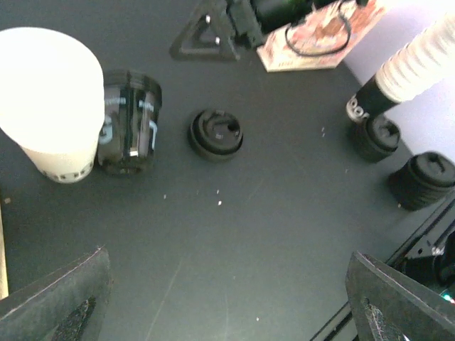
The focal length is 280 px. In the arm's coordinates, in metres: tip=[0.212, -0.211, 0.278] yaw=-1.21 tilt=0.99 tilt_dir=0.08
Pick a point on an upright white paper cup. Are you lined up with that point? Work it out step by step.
Upright white paper cup: at (50, 99)
Where the gripper would land, going straight down: (136, 301)
Gap right in the image ≈ -0.104 m
Gap up in the image ≈ 0.130 m
Image right, in the arm's axes = (cos(yaw), sin(yaw)) = (cos(-1.21), sin(-1.21)) = (0.353, -0.936)
Image up, in the arm's axes = (-sin(yaw), cos(yaw)) = (0.936, 0.353)
Move = gap right × image right + gap up × image up = -0.104 × (0.353, -0.936) + 0.130 × (0.936, 0.353) = (0.085, 0.143) m
Goal = tip + move = (0.212, -0.211) + (0.085, 0.143) = (0.297, -0.068) m
Length of the move = √(0.085² + 0.143²) = 0.166 m
Lined up (within 0.02 m)? 0.166 ≥ 0.02, so no
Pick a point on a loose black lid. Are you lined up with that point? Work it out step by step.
Loose black lid: at (217, 134)
Where the gripper would land, going straight down: (136, 301)
Gap right in the image ≈ 0.076 m
Gap up in the image ≈ 0.230 m
Image right, in the arm's axes = (cos(yaw), sin(yaw)) = (cos(-1.21), sin(-1.21)) = (0.353, -0.936)
Image up, in the arm's axes = (-sin(yaw), cos(yaw)) = (0.936, 0.353)
Move = gap right × image right + gap up × image up = 0.076 × (0.353, -0.936) + 0.230 × (0.936, 0.353) = (0.242, 0.010) m
Goal = tip + move = (0.212, -0.211) + (0.242, 0.010) = (0.454, -0.201) m
Length of the move = √(0.242² + 0.010²) = 0.242 m
Lined up (within 0.02 m)? 0.242 ≥ 0.02, so no
